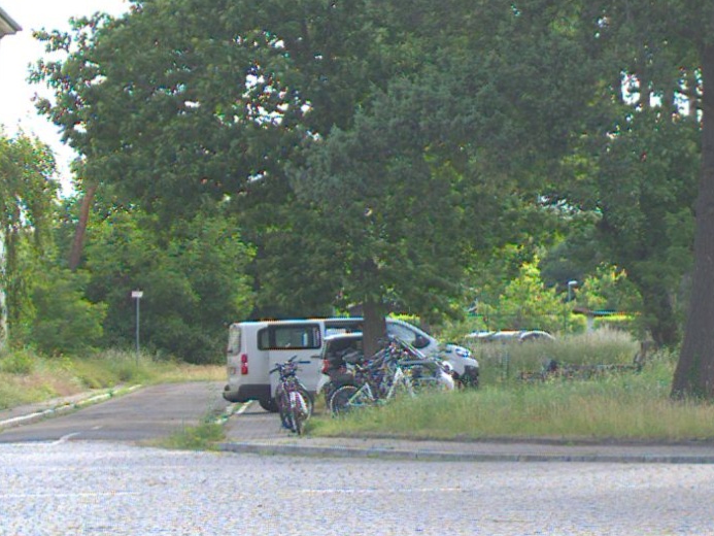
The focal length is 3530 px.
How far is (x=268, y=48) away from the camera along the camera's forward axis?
6029 centimetres

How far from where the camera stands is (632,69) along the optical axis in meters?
46.3

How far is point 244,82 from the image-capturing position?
2416 inches

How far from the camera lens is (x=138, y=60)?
2482 inches

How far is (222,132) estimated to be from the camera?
62948mm

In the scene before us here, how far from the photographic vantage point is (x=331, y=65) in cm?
6024

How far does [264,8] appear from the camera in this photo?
6046 cm

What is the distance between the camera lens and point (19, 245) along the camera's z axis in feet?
245
